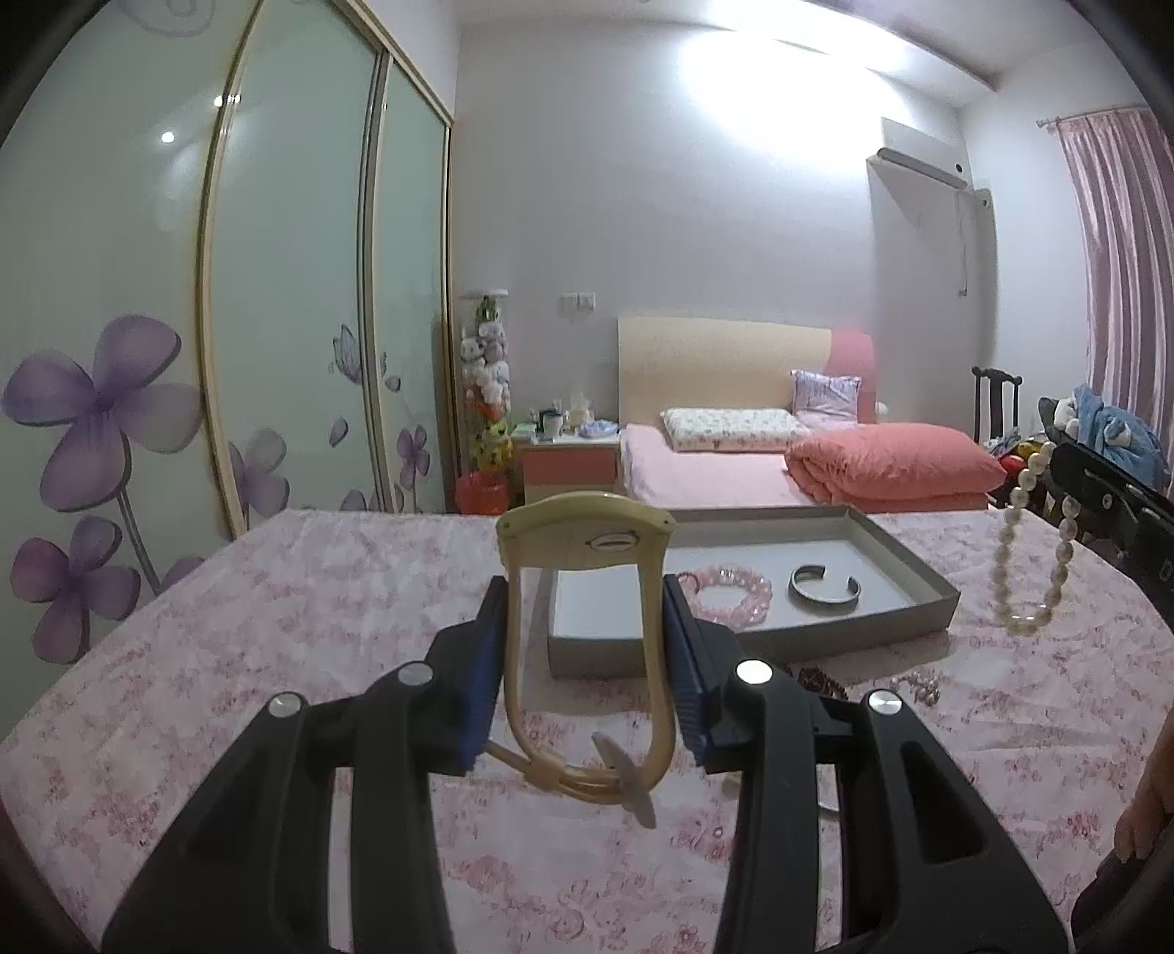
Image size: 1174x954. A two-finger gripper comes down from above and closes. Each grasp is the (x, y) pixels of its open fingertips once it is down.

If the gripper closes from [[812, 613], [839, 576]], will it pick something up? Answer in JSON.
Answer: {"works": true}

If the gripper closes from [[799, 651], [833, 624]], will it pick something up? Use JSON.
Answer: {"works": false, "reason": "misses"}

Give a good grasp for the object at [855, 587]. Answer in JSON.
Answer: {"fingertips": [[778, 580], [869, 602]]}

